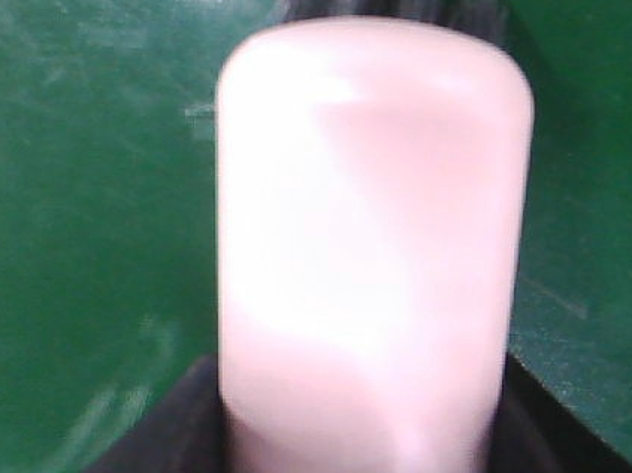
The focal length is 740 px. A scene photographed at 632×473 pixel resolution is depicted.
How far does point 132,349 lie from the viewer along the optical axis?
0.170 meters

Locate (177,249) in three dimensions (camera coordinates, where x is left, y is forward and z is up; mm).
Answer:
(29, 159, -3)

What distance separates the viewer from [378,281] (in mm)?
94

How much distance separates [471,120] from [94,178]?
90mm

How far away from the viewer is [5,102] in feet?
0.494

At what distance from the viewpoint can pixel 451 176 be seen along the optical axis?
93mm

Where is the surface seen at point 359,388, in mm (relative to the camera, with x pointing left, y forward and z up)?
(-6, 97, -20)

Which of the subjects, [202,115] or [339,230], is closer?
[339,230]

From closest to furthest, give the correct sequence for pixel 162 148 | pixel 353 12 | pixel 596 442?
pixel 596 442, pixel 353 12, pixel 162 148

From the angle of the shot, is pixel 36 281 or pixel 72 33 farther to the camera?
pixel 36 281

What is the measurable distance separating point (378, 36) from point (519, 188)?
2.9 cm

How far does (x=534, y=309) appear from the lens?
0.505ft

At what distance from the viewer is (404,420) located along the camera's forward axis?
99mm

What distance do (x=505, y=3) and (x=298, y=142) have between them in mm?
61

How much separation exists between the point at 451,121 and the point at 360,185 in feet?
0.045

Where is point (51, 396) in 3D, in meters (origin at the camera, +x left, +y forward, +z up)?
(0.061, 0.178, -0.037)

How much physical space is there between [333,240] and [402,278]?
0.010 meters

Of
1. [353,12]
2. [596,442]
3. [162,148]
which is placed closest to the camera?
[596,442]

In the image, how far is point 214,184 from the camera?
0.152m

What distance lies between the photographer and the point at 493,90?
9.3 cm

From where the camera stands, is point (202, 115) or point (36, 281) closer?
point (202, 115)

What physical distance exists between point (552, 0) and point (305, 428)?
0.087 m

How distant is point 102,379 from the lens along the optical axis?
17.4 cm
